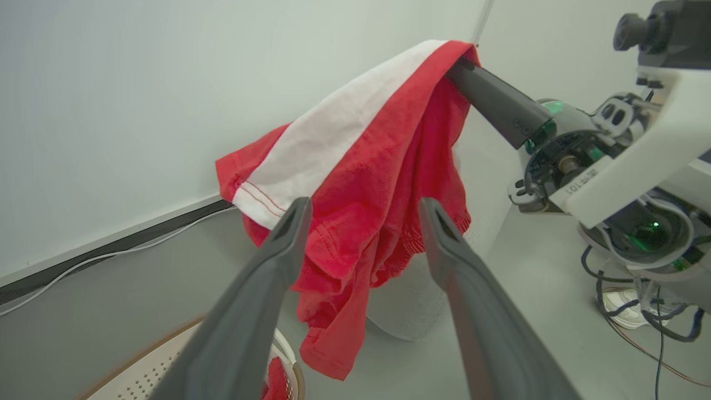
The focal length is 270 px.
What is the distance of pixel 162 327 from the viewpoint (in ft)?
1.528

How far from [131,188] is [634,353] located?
50.79 inches

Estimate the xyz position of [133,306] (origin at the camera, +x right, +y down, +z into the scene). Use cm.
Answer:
(-39.5, 20.7, 47.9)

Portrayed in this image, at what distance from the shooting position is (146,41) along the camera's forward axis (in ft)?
1.479

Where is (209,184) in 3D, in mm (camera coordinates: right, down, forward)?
(-374, -17, 712)

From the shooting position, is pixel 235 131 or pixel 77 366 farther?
pixel 235 131

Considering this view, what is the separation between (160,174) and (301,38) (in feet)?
1.518

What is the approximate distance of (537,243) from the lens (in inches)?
38.76

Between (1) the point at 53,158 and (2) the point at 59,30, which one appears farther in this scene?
(1) the point at 53,158

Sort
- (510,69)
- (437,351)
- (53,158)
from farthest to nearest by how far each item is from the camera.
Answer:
(510,69), (437,351), (53,158)

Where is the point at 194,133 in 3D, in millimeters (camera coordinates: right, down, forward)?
(-356, -130, 611)

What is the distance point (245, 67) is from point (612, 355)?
114.4 centimetres

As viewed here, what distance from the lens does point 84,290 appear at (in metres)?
0.474

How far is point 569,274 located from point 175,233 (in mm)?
1160

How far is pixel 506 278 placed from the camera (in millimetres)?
797

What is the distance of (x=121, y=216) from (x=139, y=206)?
38 mm

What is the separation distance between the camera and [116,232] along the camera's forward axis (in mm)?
568

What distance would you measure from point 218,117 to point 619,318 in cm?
117.2

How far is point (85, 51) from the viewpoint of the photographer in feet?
1.292

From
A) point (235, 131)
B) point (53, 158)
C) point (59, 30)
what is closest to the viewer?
point (59, 30)

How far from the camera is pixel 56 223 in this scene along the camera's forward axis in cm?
47.8

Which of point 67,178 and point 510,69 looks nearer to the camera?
point 67,178

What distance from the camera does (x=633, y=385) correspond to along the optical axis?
60.9cm
